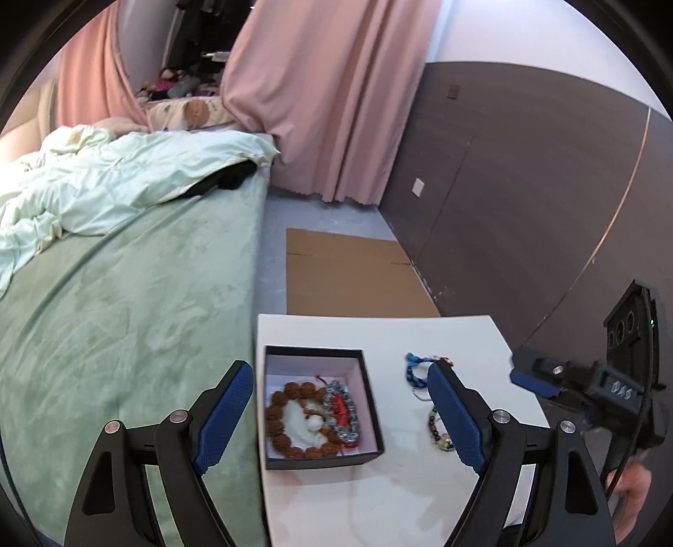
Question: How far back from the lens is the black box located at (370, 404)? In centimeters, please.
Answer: It's roughly 23.2 centimeters from the lens.

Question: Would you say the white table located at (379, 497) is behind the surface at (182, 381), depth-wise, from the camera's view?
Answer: no

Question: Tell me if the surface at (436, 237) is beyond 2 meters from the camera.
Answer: no

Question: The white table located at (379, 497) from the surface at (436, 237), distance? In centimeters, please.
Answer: Straight line: 117.8 centimeters.

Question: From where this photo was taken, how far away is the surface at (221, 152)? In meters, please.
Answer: I'd say 0.597 meters.

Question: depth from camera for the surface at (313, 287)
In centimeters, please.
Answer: Somewhere near 108.4 centimeters.

